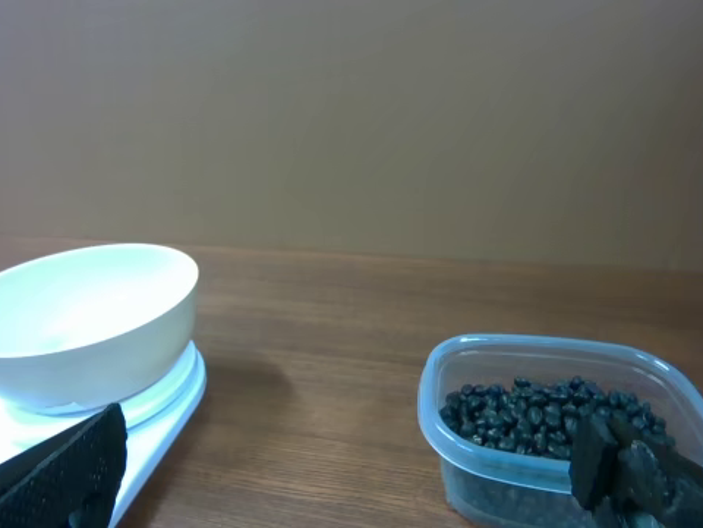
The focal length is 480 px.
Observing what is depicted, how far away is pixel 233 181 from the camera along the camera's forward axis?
0.642 meters

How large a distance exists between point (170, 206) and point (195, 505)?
1.544 ft

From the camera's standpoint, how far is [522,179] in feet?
1.872

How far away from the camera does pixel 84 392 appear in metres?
0.299

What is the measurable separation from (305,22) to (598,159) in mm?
373

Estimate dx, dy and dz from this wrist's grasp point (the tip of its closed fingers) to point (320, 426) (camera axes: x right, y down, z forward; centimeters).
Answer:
(-2.5, 8.9, 26.8)

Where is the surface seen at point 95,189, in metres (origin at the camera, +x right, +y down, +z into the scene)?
(-0.370, -0.107, 0.689)

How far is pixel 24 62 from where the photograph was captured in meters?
0.626

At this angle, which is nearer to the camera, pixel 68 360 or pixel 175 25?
pixel 68 360

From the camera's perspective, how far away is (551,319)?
0.492 m

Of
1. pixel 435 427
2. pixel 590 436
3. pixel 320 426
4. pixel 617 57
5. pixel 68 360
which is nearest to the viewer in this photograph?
pixel 590 436

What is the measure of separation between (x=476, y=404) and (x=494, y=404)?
11mm

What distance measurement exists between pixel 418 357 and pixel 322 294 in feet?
0.510

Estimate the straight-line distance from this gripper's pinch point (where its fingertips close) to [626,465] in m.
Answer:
0.049

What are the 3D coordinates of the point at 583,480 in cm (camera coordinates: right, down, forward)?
(4.7, 4.4, 9.5)

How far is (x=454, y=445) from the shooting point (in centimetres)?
24.7

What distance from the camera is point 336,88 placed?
567 millimetres

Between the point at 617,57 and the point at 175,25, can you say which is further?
the point at 175,25

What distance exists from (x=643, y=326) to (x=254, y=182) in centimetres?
48.8

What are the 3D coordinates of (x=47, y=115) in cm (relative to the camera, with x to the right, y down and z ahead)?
(-41.9, -20.5, 65.3)

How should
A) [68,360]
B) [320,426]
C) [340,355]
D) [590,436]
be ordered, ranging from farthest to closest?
[340,355] > [320,426] > [68,360] > [590,436]

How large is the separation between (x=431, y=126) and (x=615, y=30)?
21.3cm

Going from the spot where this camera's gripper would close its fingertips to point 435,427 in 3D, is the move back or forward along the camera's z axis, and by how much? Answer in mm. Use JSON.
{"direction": "forward", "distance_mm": 164}

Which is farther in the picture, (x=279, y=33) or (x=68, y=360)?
(x=279, y=33)

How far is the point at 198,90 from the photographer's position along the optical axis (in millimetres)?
599

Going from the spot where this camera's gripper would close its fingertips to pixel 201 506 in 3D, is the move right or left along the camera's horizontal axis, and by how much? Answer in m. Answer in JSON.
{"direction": "left", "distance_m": 0.096}

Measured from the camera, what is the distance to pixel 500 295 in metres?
0.539
